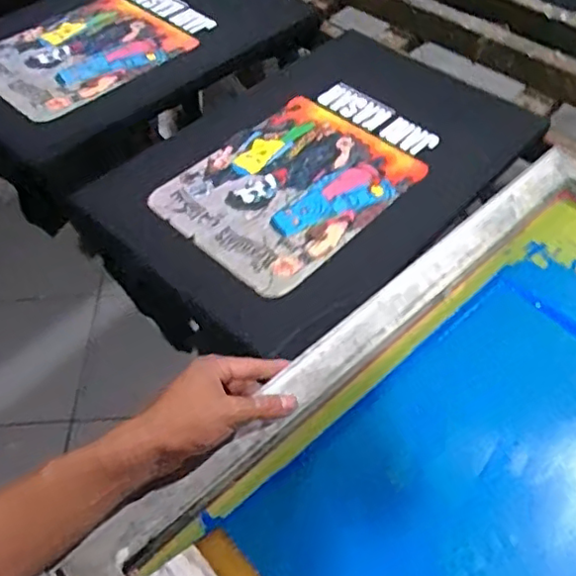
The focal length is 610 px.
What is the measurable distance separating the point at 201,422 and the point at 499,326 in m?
0.316

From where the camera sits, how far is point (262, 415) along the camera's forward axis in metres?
0.515

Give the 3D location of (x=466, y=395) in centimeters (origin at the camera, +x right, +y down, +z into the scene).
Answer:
(16.9, 10.0, 57.5)

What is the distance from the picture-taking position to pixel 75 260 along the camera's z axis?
1840mm

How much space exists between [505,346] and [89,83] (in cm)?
76.9

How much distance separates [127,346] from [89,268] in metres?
0.259

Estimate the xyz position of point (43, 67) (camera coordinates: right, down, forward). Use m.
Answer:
(-0.401, -0.364, 1.012)

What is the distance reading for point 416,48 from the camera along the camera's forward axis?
1.103 metres

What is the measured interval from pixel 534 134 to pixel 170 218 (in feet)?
1.840

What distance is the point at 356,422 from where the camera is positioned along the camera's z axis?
0.559 metres

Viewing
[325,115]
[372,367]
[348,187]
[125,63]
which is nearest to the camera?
[372,367]

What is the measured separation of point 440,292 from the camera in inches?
23.66

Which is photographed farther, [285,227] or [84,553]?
[285,227]

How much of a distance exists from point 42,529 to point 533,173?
0.595 m

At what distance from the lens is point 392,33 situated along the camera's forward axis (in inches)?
43.45

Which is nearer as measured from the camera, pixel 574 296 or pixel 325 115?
pixel 574 296

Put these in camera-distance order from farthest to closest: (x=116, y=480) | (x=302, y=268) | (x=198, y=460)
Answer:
(x=302, y=268), (x=198, y=460), (x=116, y=480)

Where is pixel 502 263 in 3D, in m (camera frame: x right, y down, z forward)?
(0.230, -0.027, 0.641)

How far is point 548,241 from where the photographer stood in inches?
25.82

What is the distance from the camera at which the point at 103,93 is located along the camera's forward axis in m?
0.969

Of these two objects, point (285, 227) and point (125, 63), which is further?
point (125, 63)

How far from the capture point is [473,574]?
0.486 m

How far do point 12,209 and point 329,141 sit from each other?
4.066 feet
